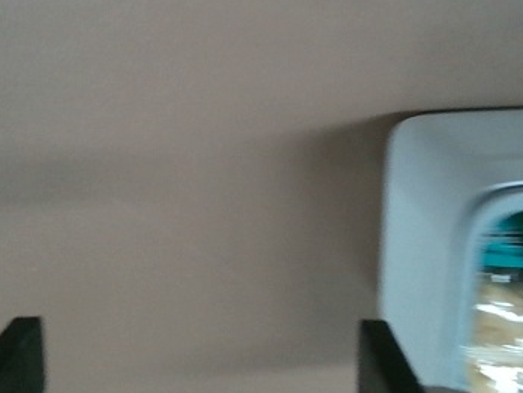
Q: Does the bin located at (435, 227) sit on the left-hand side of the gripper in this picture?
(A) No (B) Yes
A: A
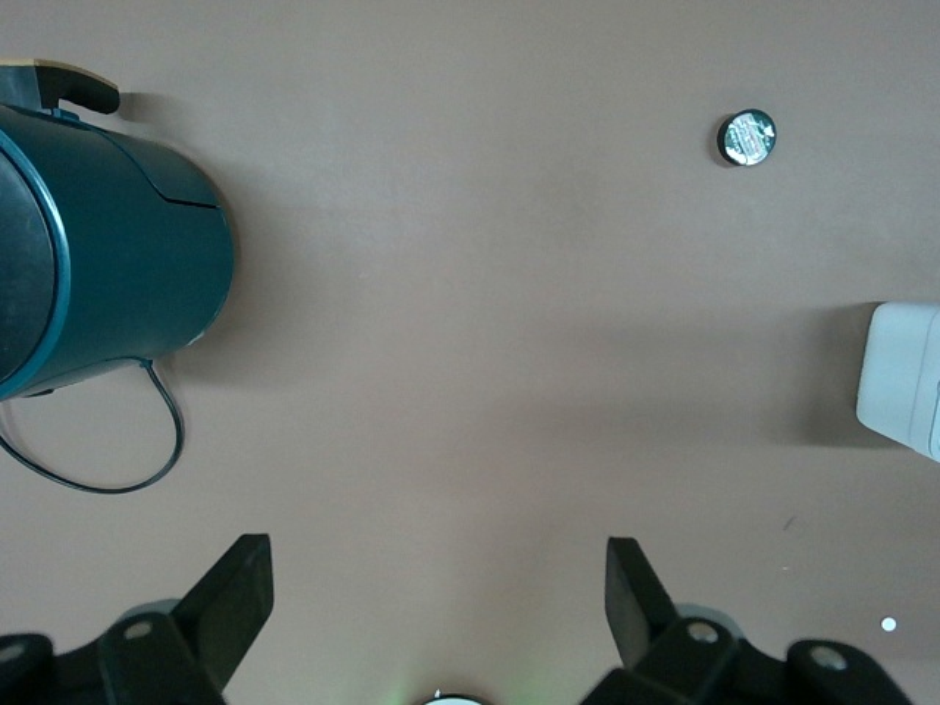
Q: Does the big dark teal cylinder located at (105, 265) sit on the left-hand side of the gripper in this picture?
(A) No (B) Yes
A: B
